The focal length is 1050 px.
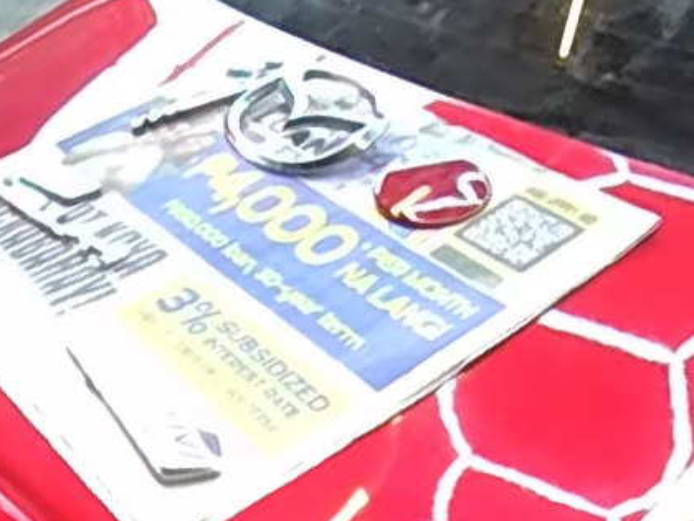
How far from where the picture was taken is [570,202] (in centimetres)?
52.1

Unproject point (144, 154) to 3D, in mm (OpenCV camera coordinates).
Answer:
(-118, -62, 608)

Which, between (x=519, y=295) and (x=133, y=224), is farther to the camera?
(x=133, y=224)

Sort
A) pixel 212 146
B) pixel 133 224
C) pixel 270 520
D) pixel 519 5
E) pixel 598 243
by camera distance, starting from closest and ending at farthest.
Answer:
pixel 270 520
pixel 598 243
pixel 133 224
pixel 212 146
pixel 519 5

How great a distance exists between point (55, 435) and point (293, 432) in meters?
0.10

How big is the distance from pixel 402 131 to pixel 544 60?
11.0cm

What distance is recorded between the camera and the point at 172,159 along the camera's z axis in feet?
1.97

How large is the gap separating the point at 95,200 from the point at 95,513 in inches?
9.09

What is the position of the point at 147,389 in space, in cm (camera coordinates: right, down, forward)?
(-8.3, 5.4, 43.6)

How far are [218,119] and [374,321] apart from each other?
214mm

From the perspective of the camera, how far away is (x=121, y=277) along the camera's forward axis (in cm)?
51.0

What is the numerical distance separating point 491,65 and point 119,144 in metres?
0.23

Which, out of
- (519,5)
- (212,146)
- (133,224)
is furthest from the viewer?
(519,5)

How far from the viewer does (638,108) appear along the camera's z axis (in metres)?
0.59

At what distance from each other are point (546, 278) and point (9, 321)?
0.810ft

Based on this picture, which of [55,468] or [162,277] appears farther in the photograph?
[162,277]

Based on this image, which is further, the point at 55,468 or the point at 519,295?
the point at 519,295

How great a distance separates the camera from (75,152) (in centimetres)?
61.6

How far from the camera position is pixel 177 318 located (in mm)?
476

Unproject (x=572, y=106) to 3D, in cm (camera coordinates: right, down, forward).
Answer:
(12.9, -8.8, 60.6)

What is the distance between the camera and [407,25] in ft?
2.27

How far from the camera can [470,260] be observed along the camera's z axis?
0.50m

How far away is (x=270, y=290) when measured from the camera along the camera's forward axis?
0.49 metres
